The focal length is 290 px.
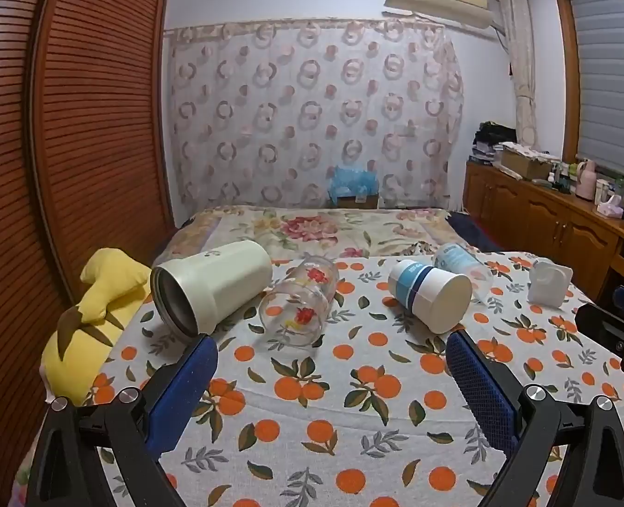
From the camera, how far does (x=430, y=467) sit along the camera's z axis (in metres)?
0.153

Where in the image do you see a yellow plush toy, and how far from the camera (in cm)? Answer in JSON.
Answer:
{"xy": [97, 324], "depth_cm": 41.5}

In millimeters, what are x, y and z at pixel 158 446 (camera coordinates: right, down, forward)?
(-43, 52, 56)

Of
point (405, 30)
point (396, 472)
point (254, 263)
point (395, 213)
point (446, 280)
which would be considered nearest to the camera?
point (396, 472)

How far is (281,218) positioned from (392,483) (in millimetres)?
1341

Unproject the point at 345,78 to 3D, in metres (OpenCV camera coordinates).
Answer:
(0.228, -1.303, 1.820)

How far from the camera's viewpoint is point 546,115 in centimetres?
138.8

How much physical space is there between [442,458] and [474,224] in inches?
55.19

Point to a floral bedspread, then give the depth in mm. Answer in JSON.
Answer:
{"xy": [315, 226], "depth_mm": 1329}

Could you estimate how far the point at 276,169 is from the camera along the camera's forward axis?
6.930 feet

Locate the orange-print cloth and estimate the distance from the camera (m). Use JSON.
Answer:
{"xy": [333, 402], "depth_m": 0.220}

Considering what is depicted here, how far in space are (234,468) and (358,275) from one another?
30.6cm

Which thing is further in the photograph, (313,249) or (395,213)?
(395,213)

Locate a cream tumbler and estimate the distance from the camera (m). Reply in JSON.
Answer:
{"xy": [213, 287], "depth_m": 0.272}

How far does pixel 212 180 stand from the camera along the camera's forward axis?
2.127m

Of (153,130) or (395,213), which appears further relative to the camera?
(395,213)

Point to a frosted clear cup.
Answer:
(461, 263)

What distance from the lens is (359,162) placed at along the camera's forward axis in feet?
6.902

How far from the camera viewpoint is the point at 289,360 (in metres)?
0.266

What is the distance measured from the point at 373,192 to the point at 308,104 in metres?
0.830

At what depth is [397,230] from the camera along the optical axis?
1.284m

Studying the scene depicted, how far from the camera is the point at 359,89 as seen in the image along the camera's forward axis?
1856 millimetres

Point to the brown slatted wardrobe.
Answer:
(55, 171)
